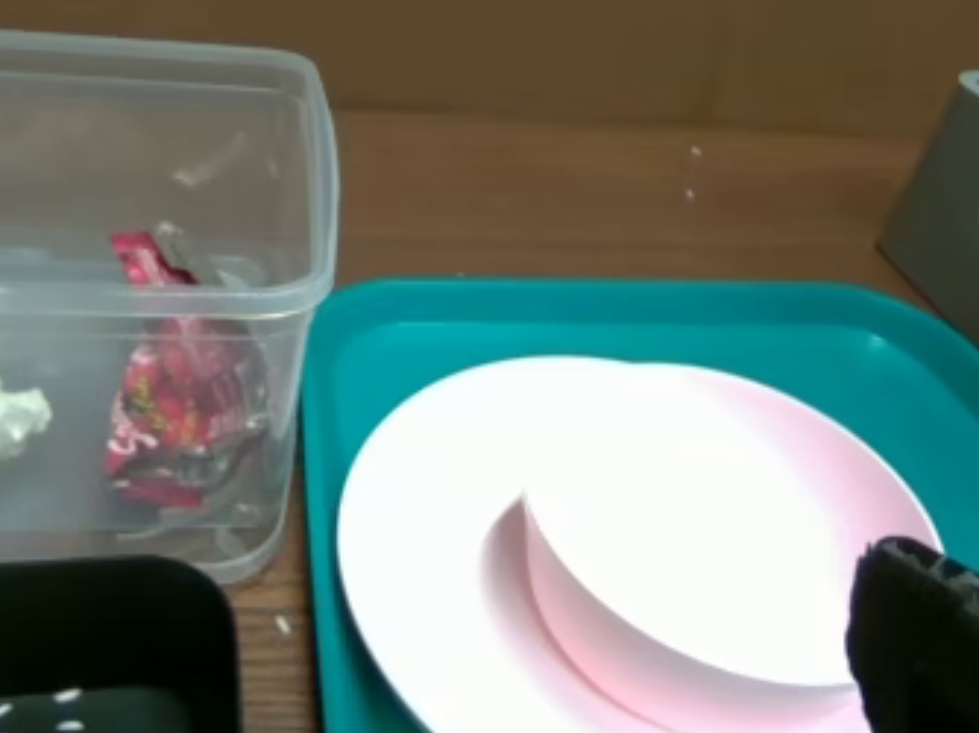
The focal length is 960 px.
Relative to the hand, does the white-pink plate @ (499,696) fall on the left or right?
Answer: right
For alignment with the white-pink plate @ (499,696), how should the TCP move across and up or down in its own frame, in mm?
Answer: right 27 millimetres, then down 151 millimetres
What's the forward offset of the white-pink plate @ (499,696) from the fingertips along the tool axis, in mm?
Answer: ~105 millimetres
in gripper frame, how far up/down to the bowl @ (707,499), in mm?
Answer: down 146 millimetres
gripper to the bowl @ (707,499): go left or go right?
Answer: right
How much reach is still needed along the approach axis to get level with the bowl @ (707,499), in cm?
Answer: ~17.7 centimetres
